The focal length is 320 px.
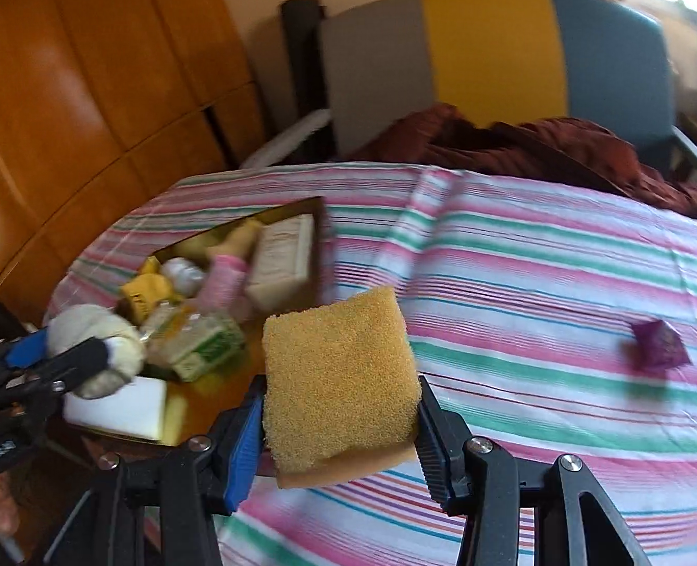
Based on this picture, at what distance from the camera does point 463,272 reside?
0.29 meters

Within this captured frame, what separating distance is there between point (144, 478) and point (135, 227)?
0.81 metres

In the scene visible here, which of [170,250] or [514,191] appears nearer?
[514,191]

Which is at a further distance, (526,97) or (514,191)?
(526,97)

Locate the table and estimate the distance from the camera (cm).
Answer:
[548,298], 24.6 cm

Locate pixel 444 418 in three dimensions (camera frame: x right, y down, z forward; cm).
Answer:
(2.9, 4.0, 8.6)

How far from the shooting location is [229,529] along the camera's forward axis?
166mm

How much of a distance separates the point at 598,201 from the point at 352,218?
0.34 meters

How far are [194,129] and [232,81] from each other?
324mm

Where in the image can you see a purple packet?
[659,350]

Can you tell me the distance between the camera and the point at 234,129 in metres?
1.21

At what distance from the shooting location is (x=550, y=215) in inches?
12.62

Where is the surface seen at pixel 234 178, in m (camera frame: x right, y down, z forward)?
(-0.253, -0.236, 0.661)

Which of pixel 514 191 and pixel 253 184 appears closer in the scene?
pixel 514 191

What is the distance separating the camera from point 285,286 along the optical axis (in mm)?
269

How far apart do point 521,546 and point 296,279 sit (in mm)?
260

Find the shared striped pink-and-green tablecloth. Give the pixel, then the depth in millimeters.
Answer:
[548, 255], 279 millimeters

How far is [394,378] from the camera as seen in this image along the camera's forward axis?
102 millimetres

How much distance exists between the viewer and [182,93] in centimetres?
96.1

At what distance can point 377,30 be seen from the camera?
30.03 inches

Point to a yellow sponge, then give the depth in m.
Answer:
[339,375], 0.103 m
